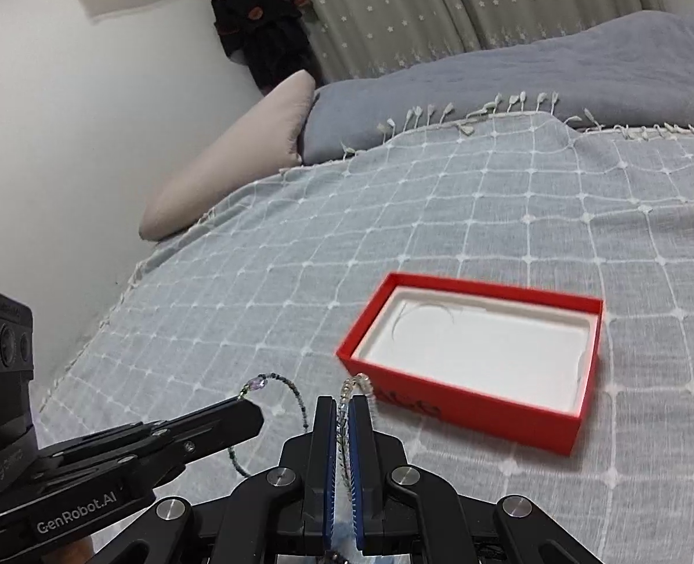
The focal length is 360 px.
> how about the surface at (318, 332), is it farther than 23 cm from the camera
yes
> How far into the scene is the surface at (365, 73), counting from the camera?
202.1 cm
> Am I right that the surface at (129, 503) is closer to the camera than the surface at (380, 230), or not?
yes
